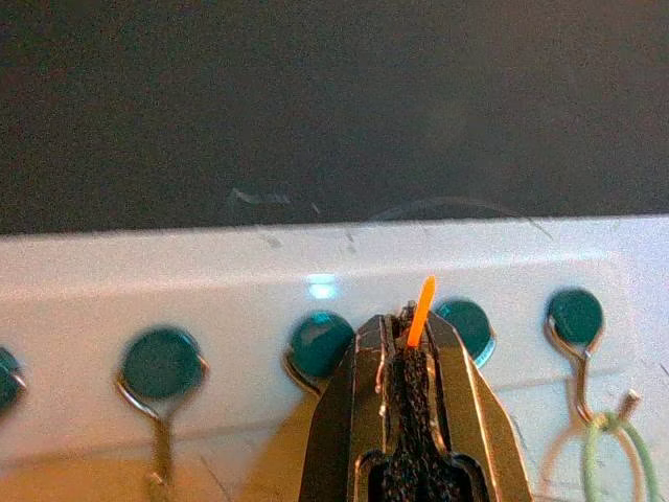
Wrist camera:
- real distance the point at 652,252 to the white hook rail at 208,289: 15.7 cm.
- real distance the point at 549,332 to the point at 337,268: 7.3 cm.
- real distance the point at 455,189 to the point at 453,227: 1.3 cm.
